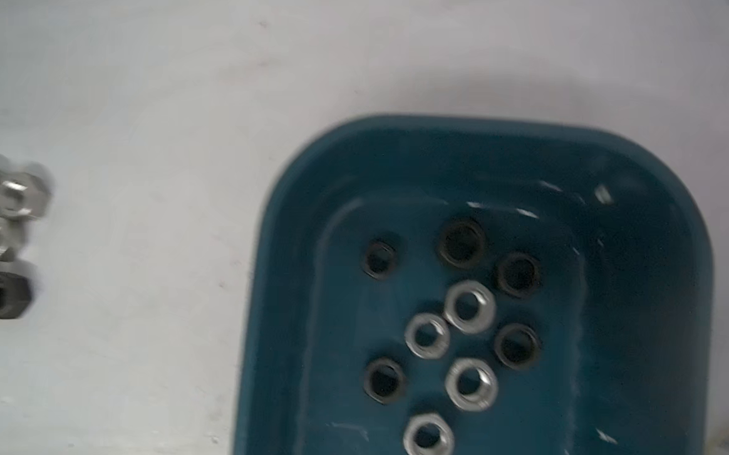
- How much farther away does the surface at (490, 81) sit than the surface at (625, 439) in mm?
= 59
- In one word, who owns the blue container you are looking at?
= Unknown
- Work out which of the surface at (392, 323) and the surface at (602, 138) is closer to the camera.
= surface at (602, 138)
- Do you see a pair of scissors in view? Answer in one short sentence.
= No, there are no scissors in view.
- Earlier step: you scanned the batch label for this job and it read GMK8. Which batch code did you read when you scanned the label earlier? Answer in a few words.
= Batch code GMK8
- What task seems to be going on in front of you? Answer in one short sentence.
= Metal nuts seem to be getting moved into or out of a container.
